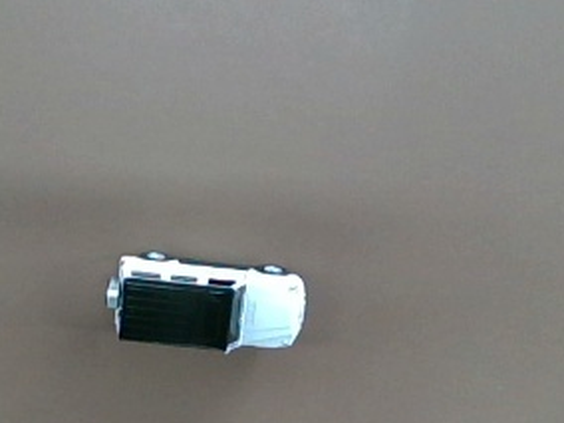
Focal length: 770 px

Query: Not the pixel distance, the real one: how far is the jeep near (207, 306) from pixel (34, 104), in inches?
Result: 7.1 inches
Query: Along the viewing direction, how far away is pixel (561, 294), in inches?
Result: 22.3 inches
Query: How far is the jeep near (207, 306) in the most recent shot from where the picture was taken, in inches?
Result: 19.3 inches
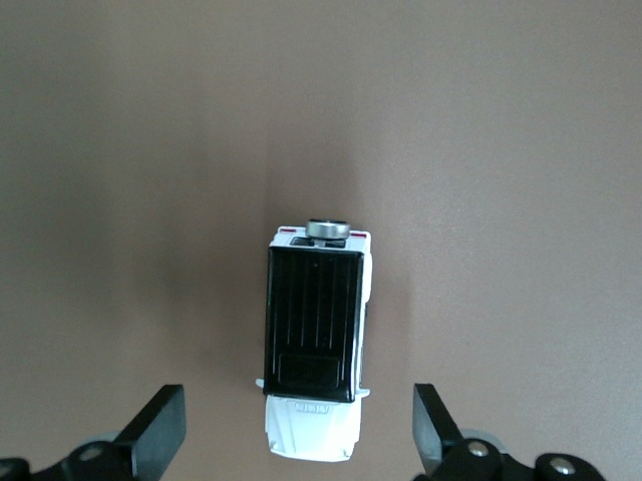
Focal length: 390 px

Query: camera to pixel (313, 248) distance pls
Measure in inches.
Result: 6.7 inches
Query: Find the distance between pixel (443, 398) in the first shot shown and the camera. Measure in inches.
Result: 22.5 inches
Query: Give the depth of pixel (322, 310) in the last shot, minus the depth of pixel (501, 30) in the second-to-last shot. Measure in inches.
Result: -14.1 inches
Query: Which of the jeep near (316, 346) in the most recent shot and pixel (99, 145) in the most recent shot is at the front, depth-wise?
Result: the jeep near (316, 346) in the most recent shot
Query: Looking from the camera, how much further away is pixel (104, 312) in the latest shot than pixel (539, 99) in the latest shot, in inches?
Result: 1.2 inches
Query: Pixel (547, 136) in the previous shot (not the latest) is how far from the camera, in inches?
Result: 21.5 inches
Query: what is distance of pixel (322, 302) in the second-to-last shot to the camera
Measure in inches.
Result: 21.7 inches
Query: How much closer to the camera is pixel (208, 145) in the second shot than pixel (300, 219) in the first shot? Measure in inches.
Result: 12.5 inches
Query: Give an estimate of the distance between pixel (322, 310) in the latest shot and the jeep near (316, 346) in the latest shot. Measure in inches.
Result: 0.7 inches
